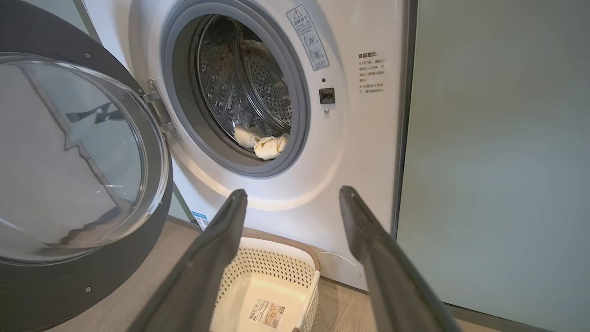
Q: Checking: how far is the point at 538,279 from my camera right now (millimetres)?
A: 310
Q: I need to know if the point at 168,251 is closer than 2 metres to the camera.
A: yes
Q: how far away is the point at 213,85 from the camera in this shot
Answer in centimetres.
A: 53.6
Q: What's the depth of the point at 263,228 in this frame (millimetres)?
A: 572
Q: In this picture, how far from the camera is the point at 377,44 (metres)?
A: 0.243
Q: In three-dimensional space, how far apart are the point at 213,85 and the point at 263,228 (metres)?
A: 0.371
